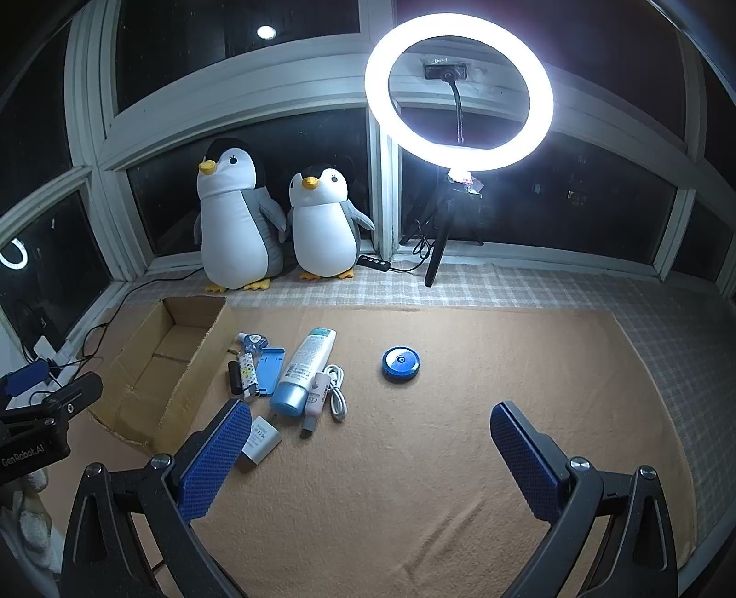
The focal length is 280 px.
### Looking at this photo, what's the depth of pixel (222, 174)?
15.9in

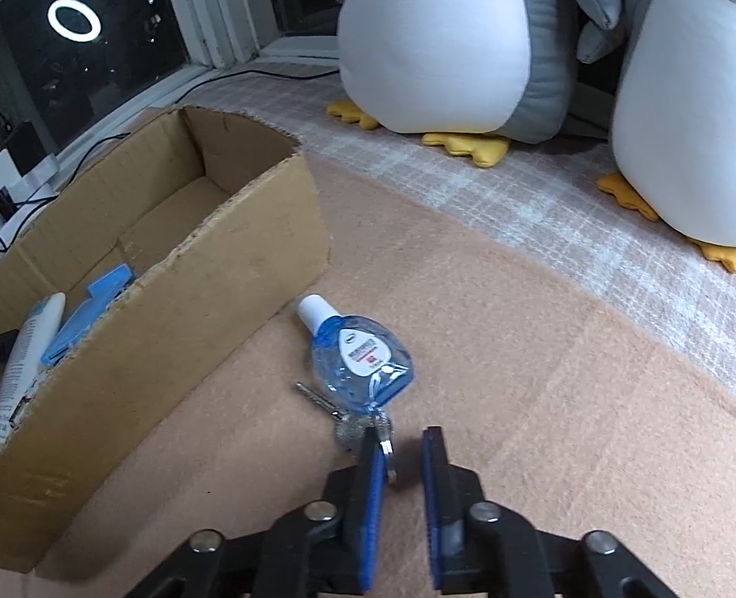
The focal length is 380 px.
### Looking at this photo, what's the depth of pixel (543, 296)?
6.0in

